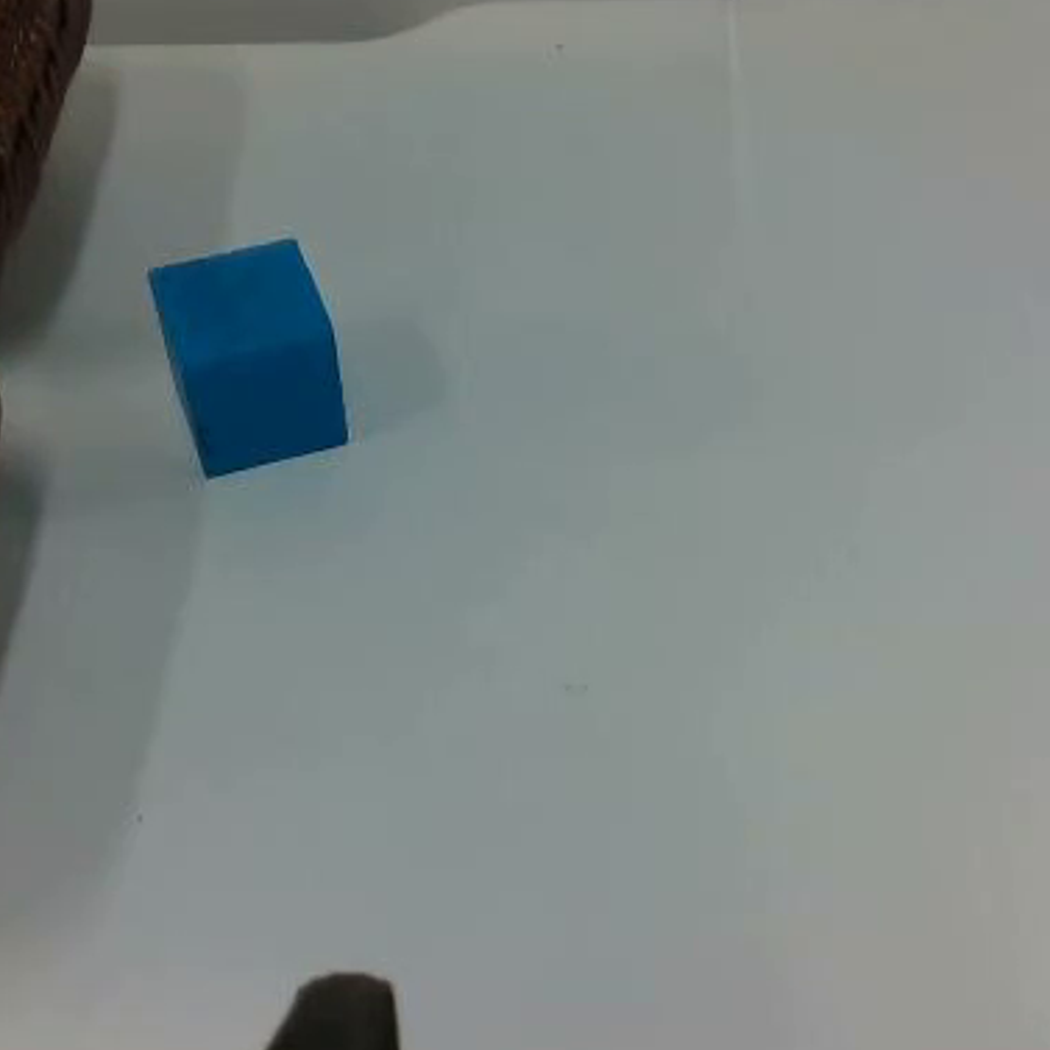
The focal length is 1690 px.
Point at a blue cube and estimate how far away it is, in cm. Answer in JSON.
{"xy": [243, 316], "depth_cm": 52.4}
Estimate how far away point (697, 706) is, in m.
0.481
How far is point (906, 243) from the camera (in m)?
0.613
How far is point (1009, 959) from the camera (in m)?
0.427
